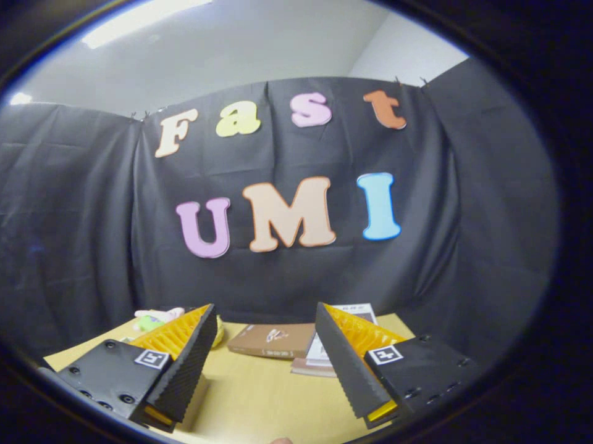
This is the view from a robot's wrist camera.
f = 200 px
**Question:** Does the camera see the pale booklet seen at (319,354) at a greater distance than the brown book seen at (270,341)?
**Answer:** no

**Question:** Which one's nearer, the spot at (427,268) or the small soft toy seen at (154,320)?
**Answer:** the small soft toy seen at (154,320)

**Question:** Looking at this photo, what's the depth of the spot at (232,100)?
**Answer:** about 899 millimetres

**Question:** Judging from the image, how far is the pale booklet seen at (319,354) from the brown book seen at (270,341)?
**Answer:** about 180 millimetres

**Question:** What distance separates the spot at (243,170) from the camera?
**Answer:** about 896 millimetres

**Question:** How much distance separates the camera from the spot at (304,170)?
**Answer:** about 862 millimetres

**Question:** How far does the camera sit from the spot at (181,219)?
**Answer:** about 937 millimetres

**Question:** Estimate depth: the spot at (187,162).
**Answer:** about 936 millimetres

